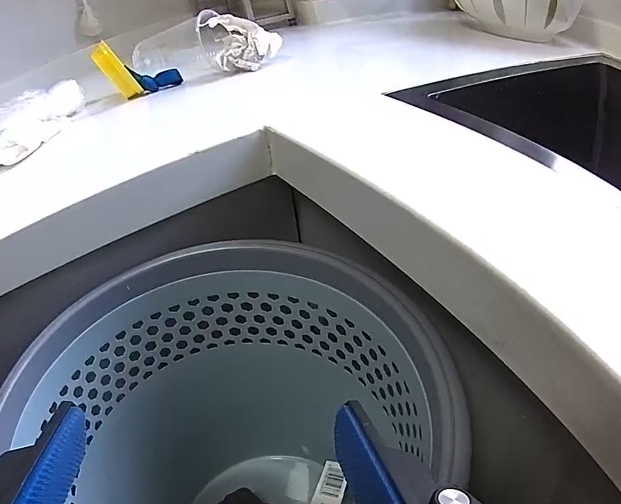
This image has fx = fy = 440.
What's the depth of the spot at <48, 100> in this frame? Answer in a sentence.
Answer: The photo places the spot at <48, 100> at a depth of 37.3 centimetres.
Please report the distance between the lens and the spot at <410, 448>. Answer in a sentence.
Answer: Measured from the camera, the spot at <410, 448> is 23.1 centimetres away.
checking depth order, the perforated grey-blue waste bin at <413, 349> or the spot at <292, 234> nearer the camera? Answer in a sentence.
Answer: Weighing the perforated grey-blue waste bin at <413, 349> against the spot at <292, 234> for camera distance, the nearer is the perforated grey-blue waste bin at <413, 349>.
